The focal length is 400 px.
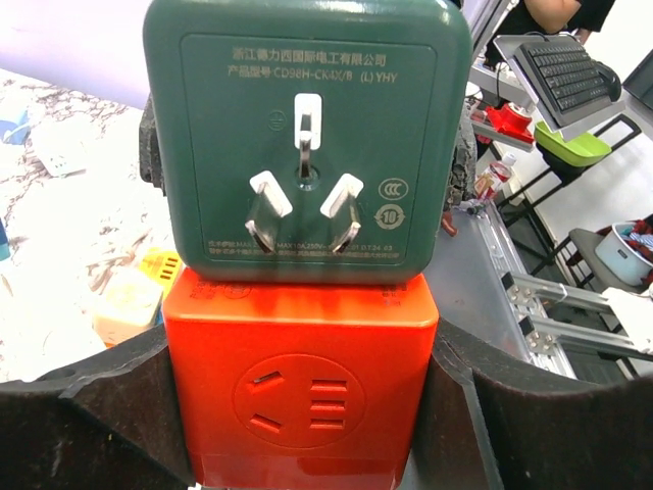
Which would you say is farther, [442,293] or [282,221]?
[442,293]

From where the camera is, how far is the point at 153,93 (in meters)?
0.068

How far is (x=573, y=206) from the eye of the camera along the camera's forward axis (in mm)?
2613

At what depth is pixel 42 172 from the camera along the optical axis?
611 millimetres

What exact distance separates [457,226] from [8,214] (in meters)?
0.824

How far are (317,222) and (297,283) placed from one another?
1.8 cm

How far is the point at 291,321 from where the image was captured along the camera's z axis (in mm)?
83

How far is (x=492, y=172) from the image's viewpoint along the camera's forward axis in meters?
0.988

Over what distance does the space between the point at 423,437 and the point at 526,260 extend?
2701 mm

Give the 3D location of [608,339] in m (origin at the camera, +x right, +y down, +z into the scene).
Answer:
(0.557, 0.178, 0.788)

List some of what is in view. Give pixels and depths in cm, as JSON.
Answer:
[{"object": "red-orange cube socket", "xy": [301, 378], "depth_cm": 8.8}, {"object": "green cube", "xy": [306, 143], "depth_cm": 7.0}]

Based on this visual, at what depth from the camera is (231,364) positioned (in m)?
0.081

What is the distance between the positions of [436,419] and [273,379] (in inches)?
2.45

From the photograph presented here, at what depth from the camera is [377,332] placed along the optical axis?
0.277ft

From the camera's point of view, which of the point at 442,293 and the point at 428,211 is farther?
the point at 442,293

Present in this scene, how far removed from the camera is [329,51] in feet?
0.213

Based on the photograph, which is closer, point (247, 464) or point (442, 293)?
point (247, 464)

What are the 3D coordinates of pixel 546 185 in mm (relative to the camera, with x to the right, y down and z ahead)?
(1469, -437, 2684)
